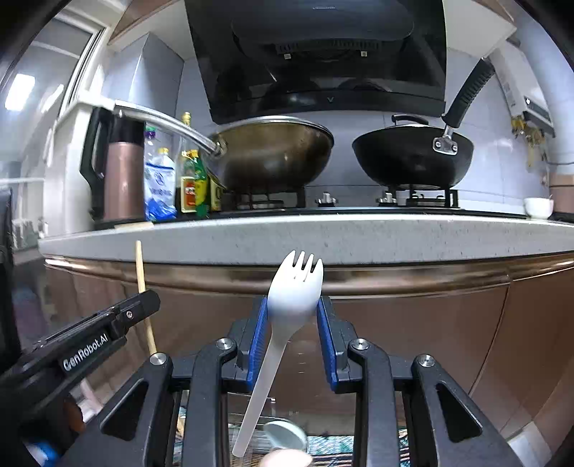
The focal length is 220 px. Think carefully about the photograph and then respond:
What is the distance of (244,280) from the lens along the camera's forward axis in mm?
232

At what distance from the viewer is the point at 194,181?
621 mm

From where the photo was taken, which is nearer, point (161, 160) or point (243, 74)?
point (161, 160)

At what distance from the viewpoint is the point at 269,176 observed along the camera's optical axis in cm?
46.0

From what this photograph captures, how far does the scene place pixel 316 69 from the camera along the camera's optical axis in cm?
56.8

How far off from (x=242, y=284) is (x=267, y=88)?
72.3cm

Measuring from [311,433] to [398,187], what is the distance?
1.767 feet

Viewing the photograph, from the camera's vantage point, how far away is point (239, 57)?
1.728 feet

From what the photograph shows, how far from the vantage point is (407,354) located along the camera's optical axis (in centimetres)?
22.0

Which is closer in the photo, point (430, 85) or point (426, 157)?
point (426, 157)

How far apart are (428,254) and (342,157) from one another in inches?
25.11

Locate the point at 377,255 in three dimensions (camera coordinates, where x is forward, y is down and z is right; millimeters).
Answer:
(200, 10, 81)

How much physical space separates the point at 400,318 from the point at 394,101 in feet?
2.496

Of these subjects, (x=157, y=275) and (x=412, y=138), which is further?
(x=412, y=138)

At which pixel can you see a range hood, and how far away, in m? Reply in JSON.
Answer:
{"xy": [323, 58], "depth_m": 0.524}

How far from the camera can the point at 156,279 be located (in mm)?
255

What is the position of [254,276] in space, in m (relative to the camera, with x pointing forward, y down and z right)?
(0.229, 0.033, -0.040)

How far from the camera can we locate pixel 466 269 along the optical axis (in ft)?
0.626
